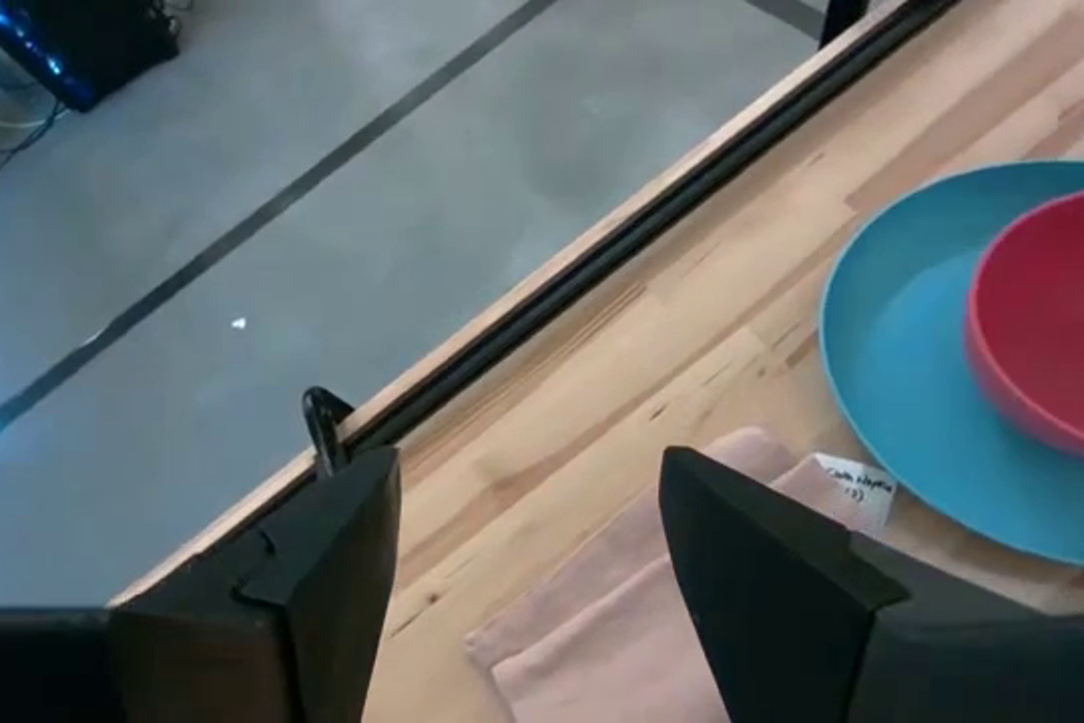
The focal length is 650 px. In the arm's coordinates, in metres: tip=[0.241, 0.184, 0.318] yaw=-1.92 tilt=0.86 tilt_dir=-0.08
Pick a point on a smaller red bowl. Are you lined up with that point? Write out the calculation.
Smaller red bowl: at (1044, 304)
Where the gripper would land if it went straight down: (665, 634)
Error right in the picture ≈ 0.238 m
Error up in the picture ≈ 0.170 m
Picture right, in the arm's axes = (cos(yaw), sin(yaw)) = (cos(-1.92), sin(-1.92)) = (-0.342, -0.940)
Picture up, in the arm's axes = (-sin(yaw), cos(yaw)) = (0.940, -0.342)
Move = error right * picture right + error up * picture up = 0.238 * (-0.342, -0.940) + 0.170 * (0.940, -0.342) = (0.078, -0.282) m
New position = tip + move = (0.241, 0.184) + (0.078, -0.282) = (0.319, -0.098) m
Length of the move = sqrt(0.078^2 + (-0.282)^2) = 0.293 m
Lined up (within 0.02 m)? 0.293 >= 0.02, so no
